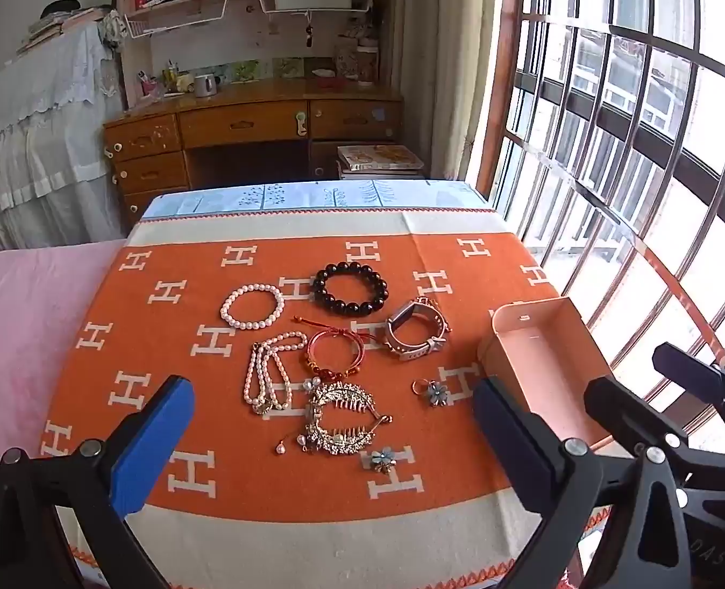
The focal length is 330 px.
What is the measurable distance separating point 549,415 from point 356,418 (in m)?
0.20

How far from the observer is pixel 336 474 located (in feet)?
0.82

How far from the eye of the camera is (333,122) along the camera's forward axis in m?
1.08

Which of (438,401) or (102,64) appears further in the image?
(102,64)

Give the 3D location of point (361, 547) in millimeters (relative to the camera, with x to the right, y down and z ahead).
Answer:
(4, 199, 204)

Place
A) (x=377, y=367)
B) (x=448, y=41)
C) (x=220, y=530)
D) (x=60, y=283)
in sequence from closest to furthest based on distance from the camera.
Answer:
1. (x=220, y=530)
2. (x=377, y=367)
3. (x=60, y=283)
4. (x=448, y=41)

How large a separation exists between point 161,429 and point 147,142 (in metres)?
1.33

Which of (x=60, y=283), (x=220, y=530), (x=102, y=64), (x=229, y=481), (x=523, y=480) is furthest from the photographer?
(x=102, y=64)

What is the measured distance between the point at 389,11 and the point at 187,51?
988 mm

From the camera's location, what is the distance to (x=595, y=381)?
0.353 feet

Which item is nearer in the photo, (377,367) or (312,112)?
(377,367)

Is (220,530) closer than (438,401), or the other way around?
(220,530)

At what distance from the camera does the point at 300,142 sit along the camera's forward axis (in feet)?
3.90

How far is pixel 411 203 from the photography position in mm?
573

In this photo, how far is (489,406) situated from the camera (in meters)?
0.10

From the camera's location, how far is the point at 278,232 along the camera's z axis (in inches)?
19.03

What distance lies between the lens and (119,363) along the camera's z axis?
29.3cm

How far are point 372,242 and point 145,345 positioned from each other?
13.27 inches

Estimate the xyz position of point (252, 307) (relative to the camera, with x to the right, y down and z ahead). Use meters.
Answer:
(-0.129, 0.017, 0.374)

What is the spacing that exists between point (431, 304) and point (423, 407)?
0.455ft

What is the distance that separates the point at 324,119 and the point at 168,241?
0.84 meters

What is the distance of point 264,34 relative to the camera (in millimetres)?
1171

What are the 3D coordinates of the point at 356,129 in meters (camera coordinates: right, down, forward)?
(-0.014, -0.605, 1.110)
